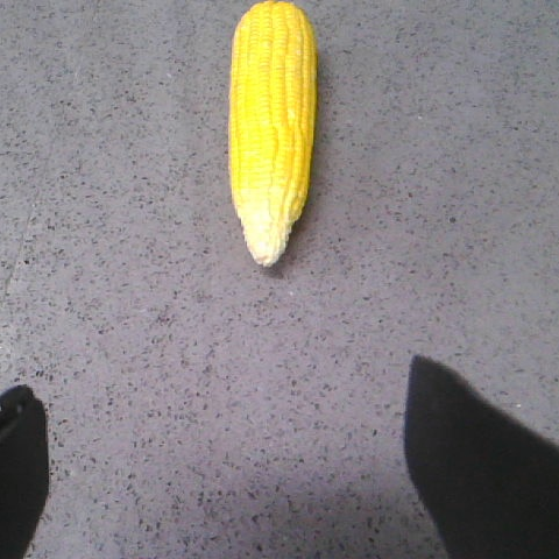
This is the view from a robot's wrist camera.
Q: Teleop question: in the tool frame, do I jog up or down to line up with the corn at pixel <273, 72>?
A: Go up.
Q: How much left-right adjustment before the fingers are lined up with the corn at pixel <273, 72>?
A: Roughly 2.6 cm right.
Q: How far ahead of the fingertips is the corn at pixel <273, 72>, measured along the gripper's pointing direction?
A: 24.2 cm forward.
